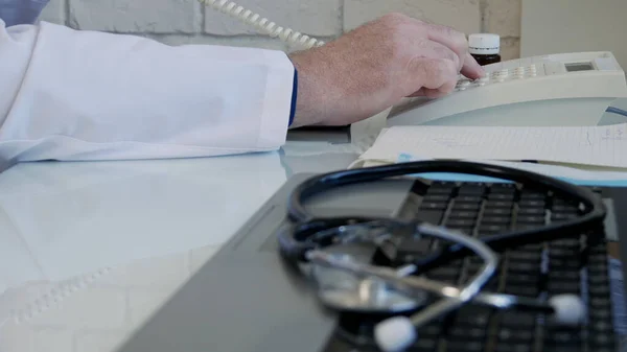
Along its longest axis, how long is the black keyboard key located at <521, 290>? No need to be exact.
Answer: 15mm
If you stretched a string from the stethoscope chest piece located at <362, 292> straight to the black keyboard key located at <521, 290>, how long would it be?
[A] 36mm
[B] 161mm
[C] 77mm
[D] 17mm
Answer: C
Which would the camera see as farther away: the stethoscope chest piece or the stethoscope binaural tube located at <451, 166>?
[A] the stethoscope chest piece
[B] the stethoscope binaural tube
Answer: B
